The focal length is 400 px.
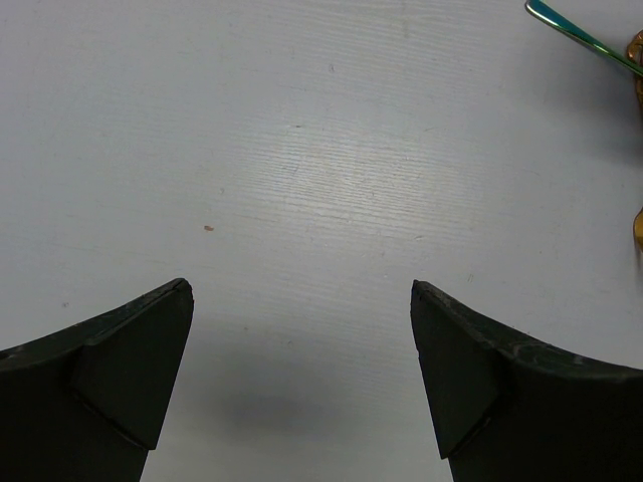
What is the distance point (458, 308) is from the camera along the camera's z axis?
110mm

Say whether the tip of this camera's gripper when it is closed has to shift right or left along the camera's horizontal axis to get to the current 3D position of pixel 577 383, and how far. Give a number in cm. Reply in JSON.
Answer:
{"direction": "right", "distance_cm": 4.2}

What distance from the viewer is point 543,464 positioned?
0.217 feet

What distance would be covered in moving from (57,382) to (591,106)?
37.2cm

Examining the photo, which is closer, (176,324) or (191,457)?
(176,324)

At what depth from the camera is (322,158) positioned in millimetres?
297

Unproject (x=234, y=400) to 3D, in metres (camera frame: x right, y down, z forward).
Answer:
(-0.059, 0.115, 0.291)

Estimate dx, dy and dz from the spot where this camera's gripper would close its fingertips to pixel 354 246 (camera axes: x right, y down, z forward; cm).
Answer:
(3.5, -1.5, 14.6)

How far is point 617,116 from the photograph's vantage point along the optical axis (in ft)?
0.987

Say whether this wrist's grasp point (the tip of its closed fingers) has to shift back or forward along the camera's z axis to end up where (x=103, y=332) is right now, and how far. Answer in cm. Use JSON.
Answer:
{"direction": "back", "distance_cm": 5.7}

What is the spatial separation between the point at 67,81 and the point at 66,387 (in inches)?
11.84

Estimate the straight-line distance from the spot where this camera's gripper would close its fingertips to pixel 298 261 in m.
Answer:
0.145

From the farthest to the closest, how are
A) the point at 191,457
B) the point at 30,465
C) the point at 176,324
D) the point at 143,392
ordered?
1. the point at 191,457
2. the point at 176,324
3. the point at 143,392
4. the point at 30,465

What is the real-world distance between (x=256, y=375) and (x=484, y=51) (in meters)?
0.301

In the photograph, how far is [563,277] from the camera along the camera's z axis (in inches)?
11.67

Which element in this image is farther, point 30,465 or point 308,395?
point 308,395

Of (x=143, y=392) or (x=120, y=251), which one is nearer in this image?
(x=143, y=392)

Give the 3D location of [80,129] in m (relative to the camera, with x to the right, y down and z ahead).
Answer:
(-0.176, -0.088, 0.295)

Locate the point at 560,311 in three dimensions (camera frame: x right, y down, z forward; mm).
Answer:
(186, 51, 296)

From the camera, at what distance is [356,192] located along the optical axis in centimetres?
29.6

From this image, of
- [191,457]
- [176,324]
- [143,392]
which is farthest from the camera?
[191,457]

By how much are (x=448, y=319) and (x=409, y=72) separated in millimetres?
249

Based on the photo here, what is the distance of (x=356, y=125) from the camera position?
298 mm

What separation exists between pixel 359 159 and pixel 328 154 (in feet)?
0.078

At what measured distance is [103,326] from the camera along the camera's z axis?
9.6 centimetres

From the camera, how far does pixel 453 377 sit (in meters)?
0.102

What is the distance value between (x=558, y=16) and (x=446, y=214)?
7.03 inches
